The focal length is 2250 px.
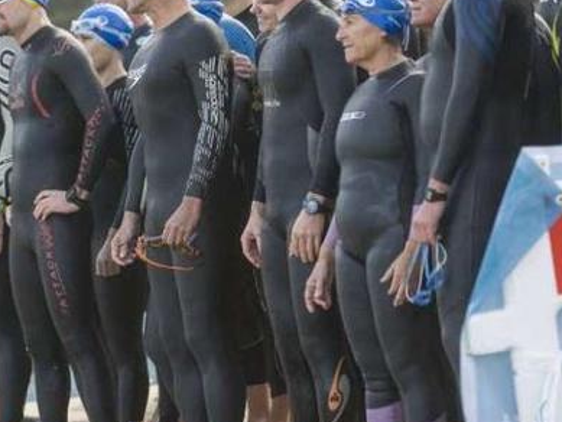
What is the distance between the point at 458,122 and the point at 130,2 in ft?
8.17

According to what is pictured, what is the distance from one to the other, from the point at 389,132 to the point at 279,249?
958mm

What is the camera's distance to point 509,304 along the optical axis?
6.70 m

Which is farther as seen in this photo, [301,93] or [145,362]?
[145,362]

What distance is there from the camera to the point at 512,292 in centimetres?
669

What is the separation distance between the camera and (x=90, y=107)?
1009 cm

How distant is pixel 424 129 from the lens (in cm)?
809

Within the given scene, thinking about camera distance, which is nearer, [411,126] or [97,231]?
[411,126]

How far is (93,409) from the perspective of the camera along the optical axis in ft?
33.4

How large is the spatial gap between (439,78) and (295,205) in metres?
1.32

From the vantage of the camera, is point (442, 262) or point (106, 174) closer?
point (442, 262)

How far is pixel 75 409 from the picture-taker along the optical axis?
45.6ft

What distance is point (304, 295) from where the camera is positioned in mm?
9000

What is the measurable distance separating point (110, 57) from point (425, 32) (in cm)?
189

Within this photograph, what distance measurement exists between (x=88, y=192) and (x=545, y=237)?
384 centimetres

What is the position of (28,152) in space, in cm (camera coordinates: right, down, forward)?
(-115, -27, 1025)

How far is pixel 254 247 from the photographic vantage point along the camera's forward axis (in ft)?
30.6

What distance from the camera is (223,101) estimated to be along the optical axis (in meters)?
9.50

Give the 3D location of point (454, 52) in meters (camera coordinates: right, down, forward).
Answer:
(0.61, -0.56, 7.93)

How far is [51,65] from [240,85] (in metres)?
0.91

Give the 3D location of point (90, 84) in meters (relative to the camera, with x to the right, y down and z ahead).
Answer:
(-0.86, -0.57, 10.11)
